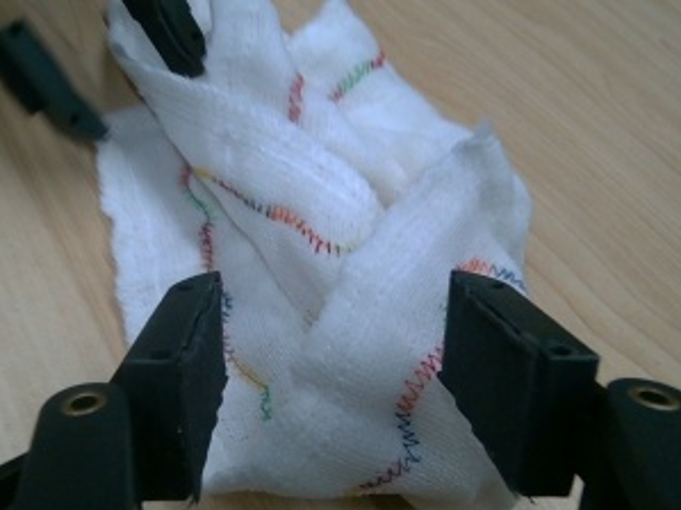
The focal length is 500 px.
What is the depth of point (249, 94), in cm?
15.1
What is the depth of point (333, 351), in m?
0.11
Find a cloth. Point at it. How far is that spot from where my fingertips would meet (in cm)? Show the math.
Where the fingertips would meet: at (331, 311), depth: about 11.2 cm
Cloth: at (292, 176), depth: about 13.3 cm
Ahead = object depth - fingertip depth = 13.3 - 11.2 = 2.1 cm
Right of the fingertips: about -0.9 cm
Down from the fingertips: about -3.5 cm
Total distance = sqrt(ahead^2 + right^2 + down^2) = sqrt(2.1^2 + (-0.9)^2 + (-3.5)^2) = 4.2 cm
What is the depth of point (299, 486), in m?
0.12
